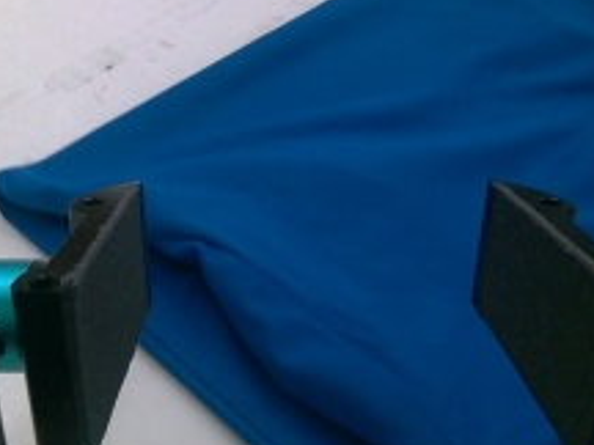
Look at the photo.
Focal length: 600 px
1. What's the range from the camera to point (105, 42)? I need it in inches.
11.2 in
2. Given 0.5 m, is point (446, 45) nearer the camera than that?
Yes
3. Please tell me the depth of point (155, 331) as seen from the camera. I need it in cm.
18.2 cm
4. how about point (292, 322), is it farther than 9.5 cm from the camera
Yes
